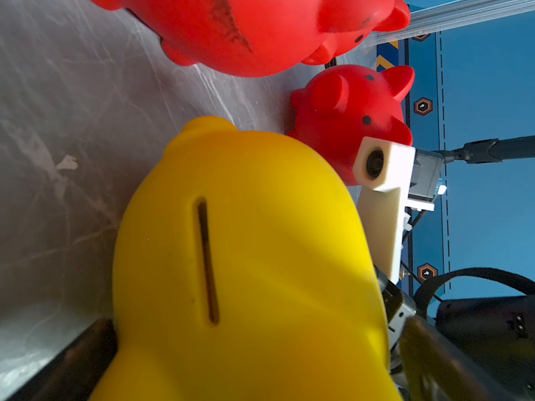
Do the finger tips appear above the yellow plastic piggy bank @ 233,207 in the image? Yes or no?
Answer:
No.
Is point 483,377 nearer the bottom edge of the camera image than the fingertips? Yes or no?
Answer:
Yes.
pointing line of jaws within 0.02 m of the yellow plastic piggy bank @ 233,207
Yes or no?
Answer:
No.
